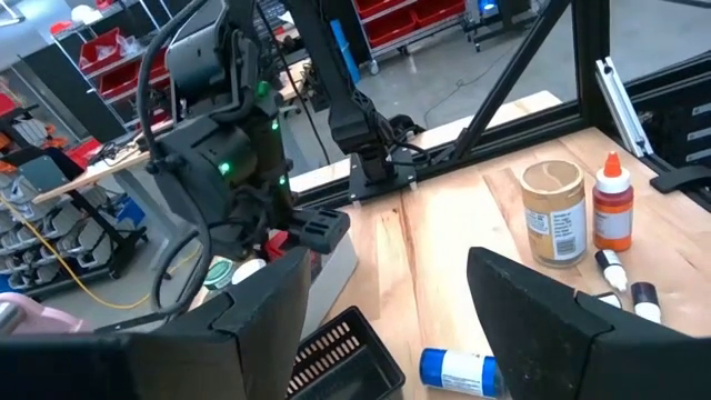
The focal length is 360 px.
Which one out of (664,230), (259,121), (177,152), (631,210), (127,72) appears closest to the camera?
(177,152)

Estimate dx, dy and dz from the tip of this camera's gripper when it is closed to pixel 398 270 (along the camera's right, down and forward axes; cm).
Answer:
(4.5, 7.4, 38.7)

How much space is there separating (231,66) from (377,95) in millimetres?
3530

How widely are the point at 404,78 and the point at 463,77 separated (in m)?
0.74

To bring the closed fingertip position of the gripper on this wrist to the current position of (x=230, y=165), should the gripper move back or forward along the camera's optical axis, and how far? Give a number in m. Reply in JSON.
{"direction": "forward", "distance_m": 0.173}

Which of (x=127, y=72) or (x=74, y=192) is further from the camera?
(x=127, y=72)

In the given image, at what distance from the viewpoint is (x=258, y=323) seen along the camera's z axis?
68 millimetres

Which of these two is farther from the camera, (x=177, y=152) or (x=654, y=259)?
(x=654, y=259)

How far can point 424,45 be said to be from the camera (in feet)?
14.83

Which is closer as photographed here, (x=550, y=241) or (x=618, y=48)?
(x=550, y=241)

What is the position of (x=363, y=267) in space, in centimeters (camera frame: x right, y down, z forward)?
(0.8, 9.4, 52.8)

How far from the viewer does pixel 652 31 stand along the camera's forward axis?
261.6 centimetres

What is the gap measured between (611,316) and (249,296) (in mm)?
68

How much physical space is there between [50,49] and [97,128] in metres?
0.95

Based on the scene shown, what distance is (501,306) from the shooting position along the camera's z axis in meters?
0.09

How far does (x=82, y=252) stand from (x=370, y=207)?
2750 millimetres

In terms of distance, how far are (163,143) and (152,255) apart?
2914 millimetres

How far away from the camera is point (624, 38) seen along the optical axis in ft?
8.87

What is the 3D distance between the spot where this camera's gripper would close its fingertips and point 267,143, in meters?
0.26

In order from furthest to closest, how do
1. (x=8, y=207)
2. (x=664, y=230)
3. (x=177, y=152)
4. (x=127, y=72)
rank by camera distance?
(x=127, y=72)
(x=8, y=207)
(x=664, y=230)
(x=177, y=152)

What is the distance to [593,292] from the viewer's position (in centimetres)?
36.8

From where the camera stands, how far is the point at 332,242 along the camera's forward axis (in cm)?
36.4

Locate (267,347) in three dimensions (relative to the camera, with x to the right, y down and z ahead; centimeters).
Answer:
(-1.8, 2.9, 7.2)

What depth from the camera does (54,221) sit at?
2395 mm

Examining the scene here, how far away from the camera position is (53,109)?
4.31 metres

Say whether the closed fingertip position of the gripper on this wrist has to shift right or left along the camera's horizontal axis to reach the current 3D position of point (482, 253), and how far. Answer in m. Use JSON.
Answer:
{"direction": "right", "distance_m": 0.024}

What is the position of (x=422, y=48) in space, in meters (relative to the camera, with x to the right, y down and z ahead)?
(0.792, -1.905, 4.409)
